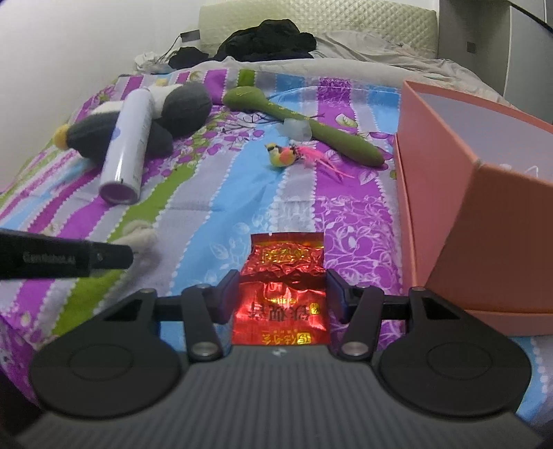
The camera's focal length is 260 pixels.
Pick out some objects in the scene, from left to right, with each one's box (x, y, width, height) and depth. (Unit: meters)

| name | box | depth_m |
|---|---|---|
| gray plush toy | [53, 82, 159, 83] | 0.415 |
| white spray can | [99, 88, 55, 116] | 0.278 |
| black clothing | [169, 19, 148, 51] | 0.881 |
| green plush stick | [223, 86, 161, 81] | 0.345 |
| colorful toy bird | [265, 143, 88, 35] | 0.322 |

